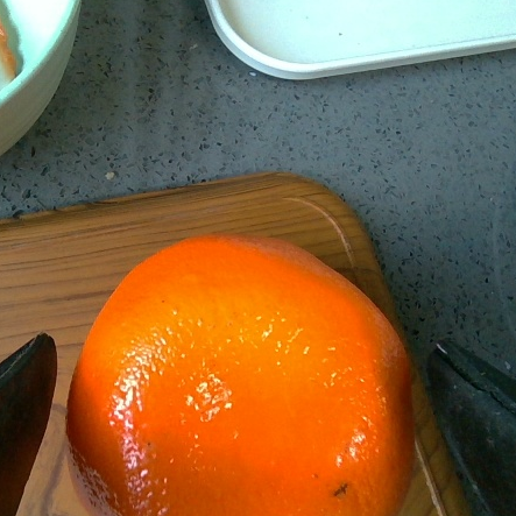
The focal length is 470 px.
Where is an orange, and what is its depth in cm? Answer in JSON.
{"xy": [240, 391], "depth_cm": 7.7}
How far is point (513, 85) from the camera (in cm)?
20.8
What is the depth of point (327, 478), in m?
0.075
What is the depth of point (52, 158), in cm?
16.3
